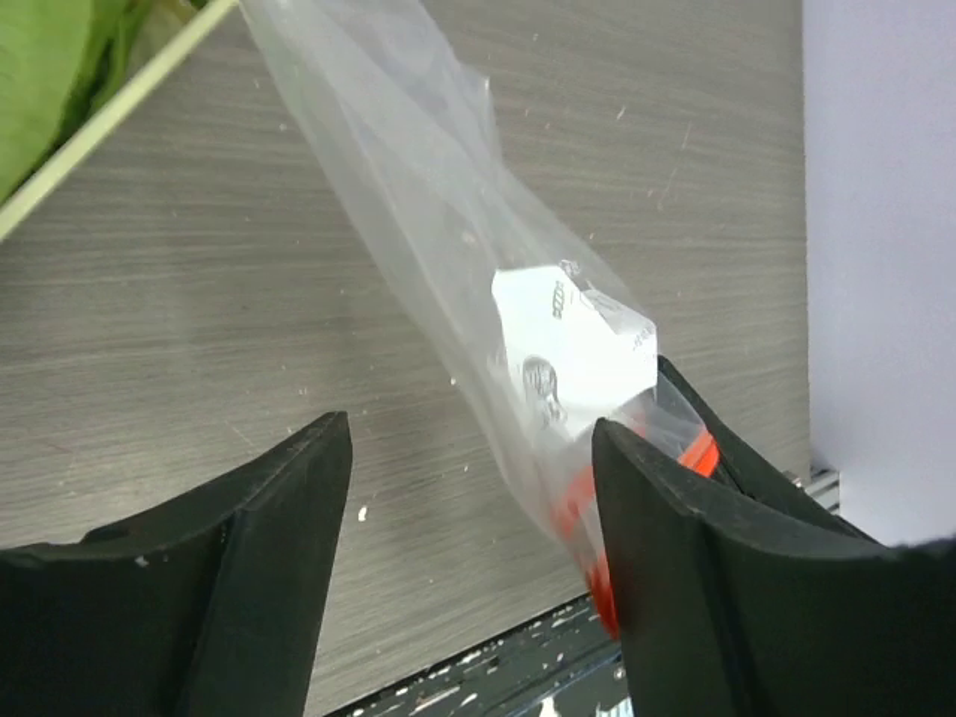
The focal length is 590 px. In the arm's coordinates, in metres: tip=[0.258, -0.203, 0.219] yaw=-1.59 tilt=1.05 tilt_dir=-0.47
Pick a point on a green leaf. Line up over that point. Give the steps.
Green leaf: pixel (45, 33)
Spot straight below the gripper: (240, 394)
Gap right in the image ≈ -0.087 m
Gap up in the image ≈ 0.128 m
Image right, in the arm's axes = (cos(yaw), sin(yaw)) = (cos(-1.59), sin(-1.59)) = (-0.019, -1.000)
Image up, in the arm's axes = (-sin(yaw), cos(yaw)) = (1.000, -0.019)
Move = gap right × image right + gap up × image up = -0.087 × (-0.019, -1.000) + 0.128 × (1.000, -0.019) = (0.130, 0.085) m
New position = tip + move = (0.258, -0.203) + (0.130, 0.085) = (0.388, -0.118) m
Distance to move = √(0.130² + 0.085²) = 0.155 m
Lined up before moving (within 0.02 m)? 0.155 ≥ 0.02, so no
